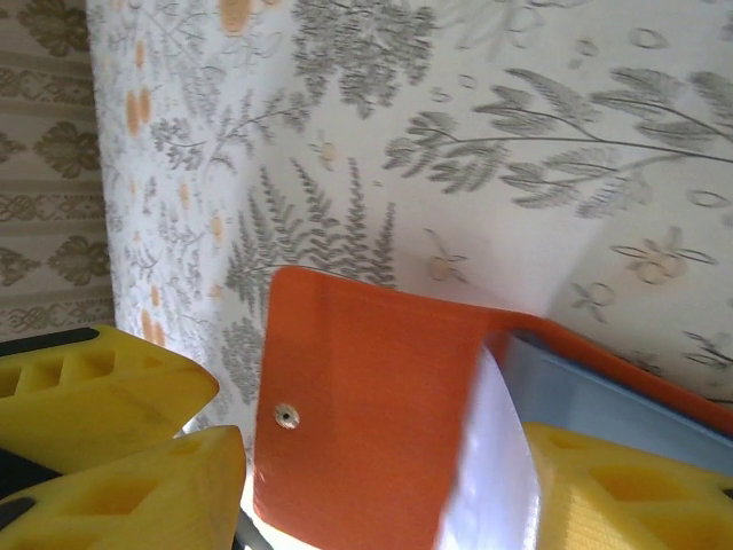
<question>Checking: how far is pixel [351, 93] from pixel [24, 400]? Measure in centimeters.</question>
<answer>Around 14.3 centimeters.</answer>
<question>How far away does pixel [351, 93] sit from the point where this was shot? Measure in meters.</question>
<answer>Estimated at 0.171 meters.</answer>
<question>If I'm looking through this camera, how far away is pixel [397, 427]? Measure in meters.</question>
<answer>About 0.134 meters from the camera.</answer>
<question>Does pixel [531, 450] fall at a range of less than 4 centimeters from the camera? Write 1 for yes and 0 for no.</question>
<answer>0</answer>
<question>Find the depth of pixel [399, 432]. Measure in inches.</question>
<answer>That's 5.3 inches.</answer>
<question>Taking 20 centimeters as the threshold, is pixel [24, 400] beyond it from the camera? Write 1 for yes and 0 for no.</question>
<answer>0</answer>
